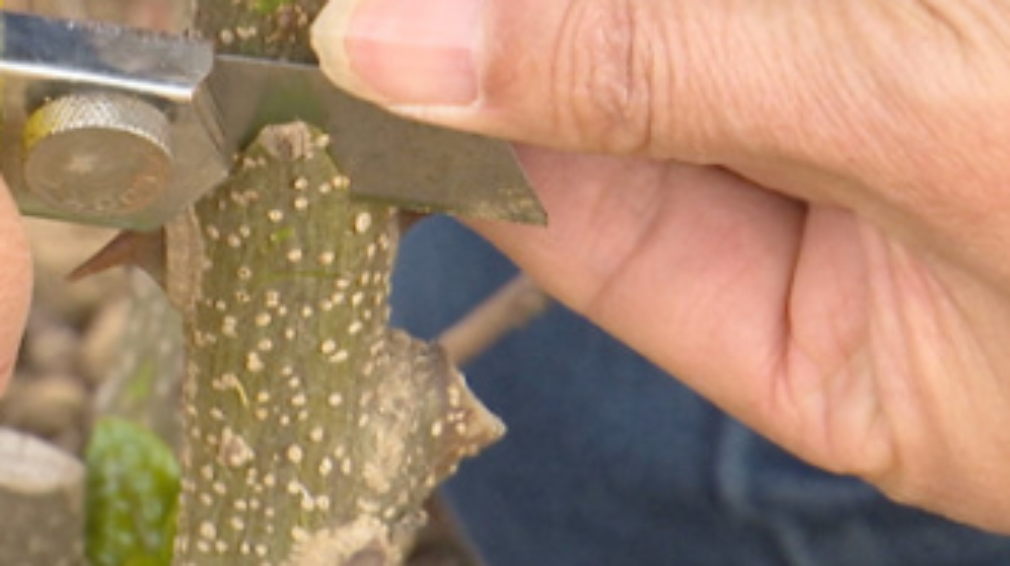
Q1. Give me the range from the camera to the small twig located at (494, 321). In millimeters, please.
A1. Somewhere near 429mm.

